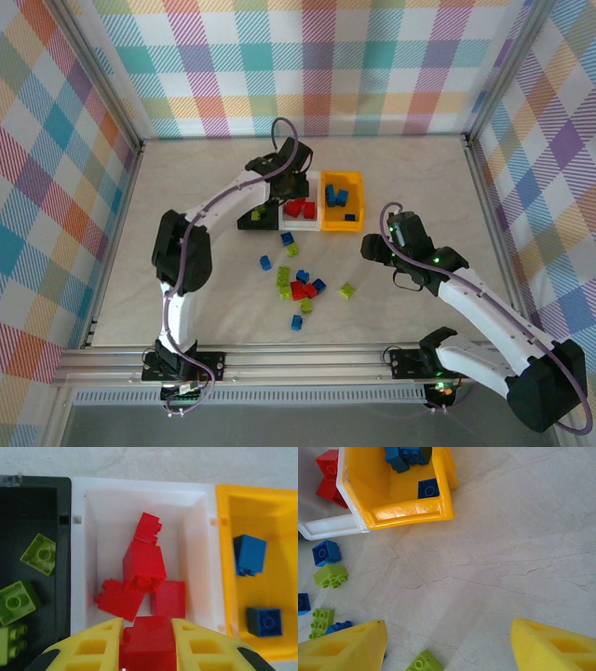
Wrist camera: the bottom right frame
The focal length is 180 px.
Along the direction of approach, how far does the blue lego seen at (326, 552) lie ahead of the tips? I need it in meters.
Roughly 0.187 meters.
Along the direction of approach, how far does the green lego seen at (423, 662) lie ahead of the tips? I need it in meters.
Roughly 0.066 meters.
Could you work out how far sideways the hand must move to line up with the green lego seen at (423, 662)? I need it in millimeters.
Left by 26 millimeters.
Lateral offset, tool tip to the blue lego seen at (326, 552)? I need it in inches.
Left by 7.3 inches.
